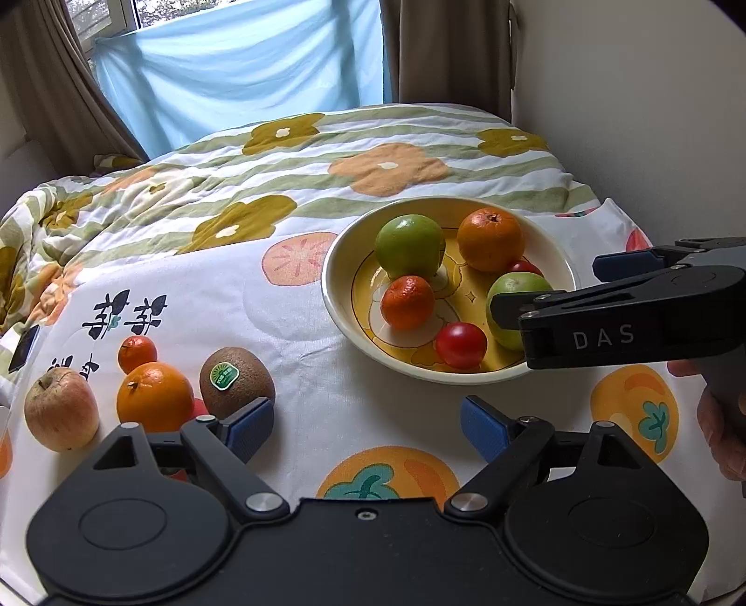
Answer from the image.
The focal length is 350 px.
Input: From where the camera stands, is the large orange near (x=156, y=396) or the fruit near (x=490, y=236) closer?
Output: large orange
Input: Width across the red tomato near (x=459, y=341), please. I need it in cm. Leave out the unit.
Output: 3.4
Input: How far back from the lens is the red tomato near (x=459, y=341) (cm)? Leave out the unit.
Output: 21.6
